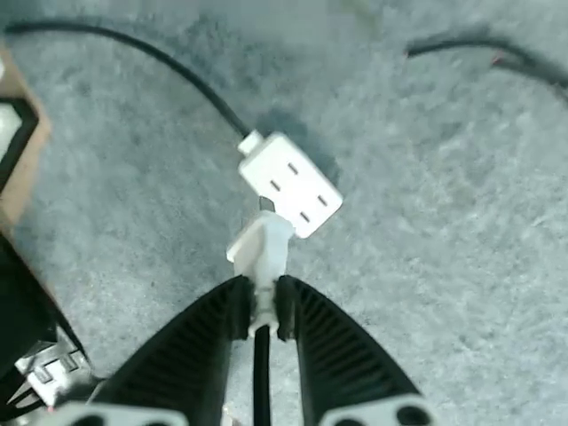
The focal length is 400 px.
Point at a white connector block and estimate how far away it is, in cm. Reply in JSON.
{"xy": [280, 173], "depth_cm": 19.5}
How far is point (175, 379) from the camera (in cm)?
8.6
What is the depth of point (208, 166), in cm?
21.0
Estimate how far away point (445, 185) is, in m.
0.220
